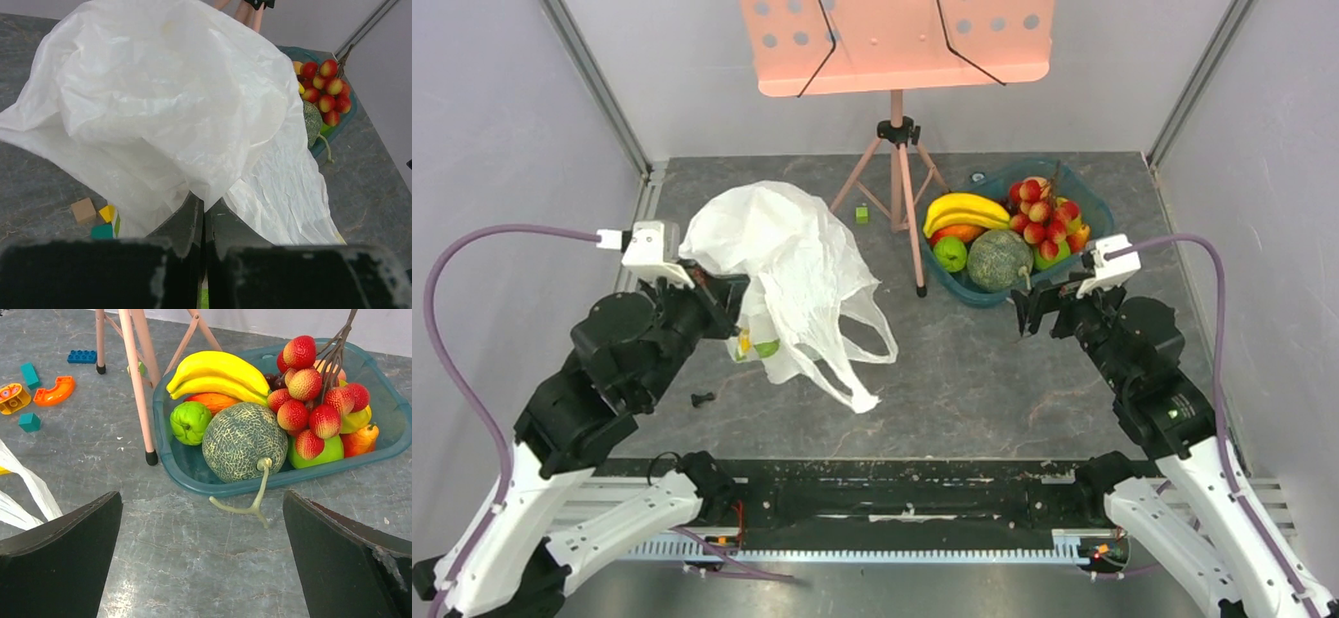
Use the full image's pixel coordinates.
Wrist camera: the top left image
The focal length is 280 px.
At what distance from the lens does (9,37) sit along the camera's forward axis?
0.578 meters

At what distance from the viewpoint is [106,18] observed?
13.3 centimetres

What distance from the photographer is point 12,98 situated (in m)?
0.519

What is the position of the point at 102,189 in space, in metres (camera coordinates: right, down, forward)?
(-0.050, 0.017, 0.136)

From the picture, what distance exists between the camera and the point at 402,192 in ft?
2.461

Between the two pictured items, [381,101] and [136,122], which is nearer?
[136,122]

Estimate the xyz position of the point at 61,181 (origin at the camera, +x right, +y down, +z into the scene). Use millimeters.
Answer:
(-248, 46, 480)

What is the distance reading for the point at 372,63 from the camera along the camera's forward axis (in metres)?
0.883

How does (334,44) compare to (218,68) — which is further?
(334,44)

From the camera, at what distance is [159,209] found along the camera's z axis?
13.9cm

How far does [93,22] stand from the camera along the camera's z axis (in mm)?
131

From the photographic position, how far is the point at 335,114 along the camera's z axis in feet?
2.060

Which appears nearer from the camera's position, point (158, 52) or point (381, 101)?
point (158, 52)

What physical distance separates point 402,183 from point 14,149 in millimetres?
927

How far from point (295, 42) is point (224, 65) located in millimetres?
885

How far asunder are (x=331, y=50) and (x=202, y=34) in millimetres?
998

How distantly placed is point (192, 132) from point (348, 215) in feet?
2.130
